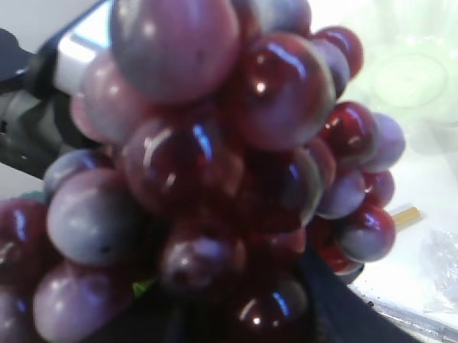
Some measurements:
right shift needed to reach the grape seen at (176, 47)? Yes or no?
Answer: No
